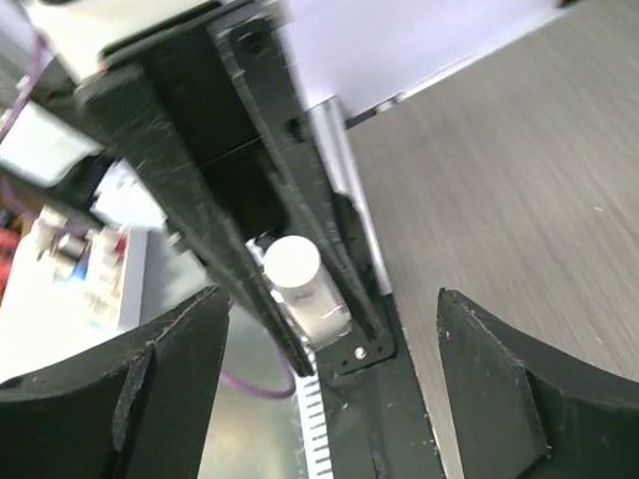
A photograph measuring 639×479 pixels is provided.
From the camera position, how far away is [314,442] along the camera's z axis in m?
0.474

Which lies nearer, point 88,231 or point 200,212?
point 200,212

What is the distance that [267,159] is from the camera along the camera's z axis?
0.208 meters

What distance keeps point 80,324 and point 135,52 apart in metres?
0.621

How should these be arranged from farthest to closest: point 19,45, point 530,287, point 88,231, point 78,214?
point 88,231
point 19,45
point 78,214
point 530,287

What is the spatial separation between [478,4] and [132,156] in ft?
1.994

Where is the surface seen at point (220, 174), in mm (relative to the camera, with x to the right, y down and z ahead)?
(-41, -27, 205)

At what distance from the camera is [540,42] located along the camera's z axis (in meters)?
0.578

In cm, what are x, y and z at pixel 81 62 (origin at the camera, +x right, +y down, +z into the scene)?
(-8.3, -6.2, 17.2)

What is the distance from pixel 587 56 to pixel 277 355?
0.486 metres

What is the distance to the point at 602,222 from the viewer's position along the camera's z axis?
1.439 ft

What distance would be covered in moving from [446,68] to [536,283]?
1.232 ft

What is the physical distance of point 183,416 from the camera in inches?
4.13

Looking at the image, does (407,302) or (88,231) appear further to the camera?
(88,231)

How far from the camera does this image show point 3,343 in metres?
0.745

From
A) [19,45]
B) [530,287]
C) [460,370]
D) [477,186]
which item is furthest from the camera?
[19,45]

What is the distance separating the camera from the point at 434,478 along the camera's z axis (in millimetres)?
405

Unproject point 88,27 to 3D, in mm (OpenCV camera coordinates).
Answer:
(-79, -72, 168)

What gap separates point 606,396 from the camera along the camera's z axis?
2.63 inches

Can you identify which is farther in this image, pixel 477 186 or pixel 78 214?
pixel 477 186

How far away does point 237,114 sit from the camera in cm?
19.2

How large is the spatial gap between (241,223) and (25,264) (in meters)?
0.750

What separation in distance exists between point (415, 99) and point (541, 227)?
0.259 metres
